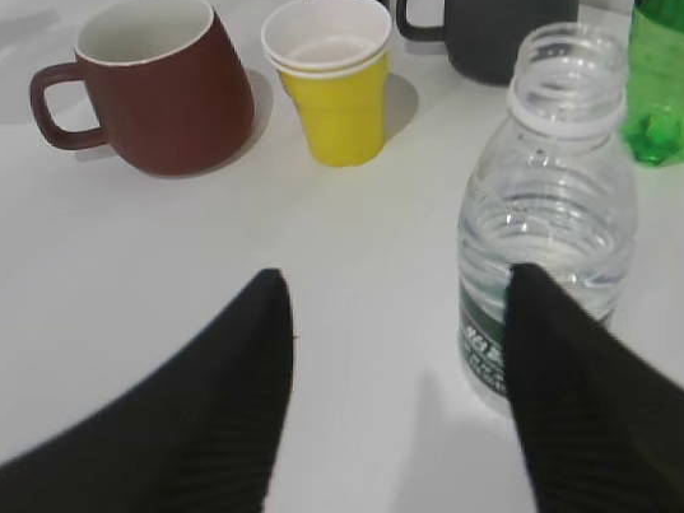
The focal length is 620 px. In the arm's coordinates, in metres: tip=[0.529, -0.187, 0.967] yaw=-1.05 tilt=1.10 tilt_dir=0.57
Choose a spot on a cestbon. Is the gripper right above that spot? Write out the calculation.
Cestbon: pixel (550, 195)
Spot straight below the gripper: (437, 502)
Gap right in the image ≈ 0.042 m
Gap up in the image ≈ 0.058 m
Image right, in the arm's axes = (cos(yaw), sin(yaw)) = (cos(-1.05), sin(-1.05)) = (0.498, -0.867)
Image up, in the arm's axes = (-sin(yaw), cos(yaw)) = (0.867, 0.498)
Move = gap right × image right + gap up × image up = 0.042 × (0.498, -0.867) + 0.058 × (0.867, 0.498) = (0.071, -0.008) m
New position = tip + move = (0.529, -0.187) + (0.071, -0.008) = (0.600, -0.195) m
Distance to move = √(0.071² + (-0.008)²) = 0.071 m
Lined up (within 0.02 m)? 0.071 ≥ 0.02, so no
